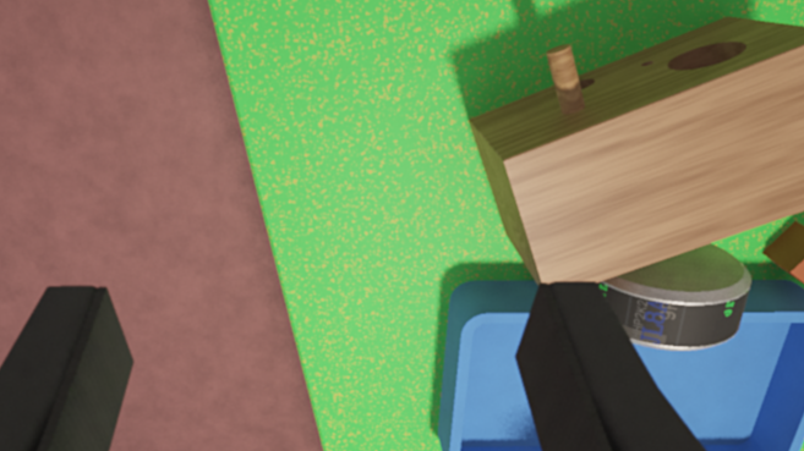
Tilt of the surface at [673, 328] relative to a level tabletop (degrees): 16 deg
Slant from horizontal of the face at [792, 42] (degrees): 89 deg
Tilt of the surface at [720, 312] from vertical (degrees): 76 deg
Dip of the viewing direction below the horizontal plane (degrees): 66 deg
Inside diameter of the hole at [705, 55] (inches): 1.3 inches
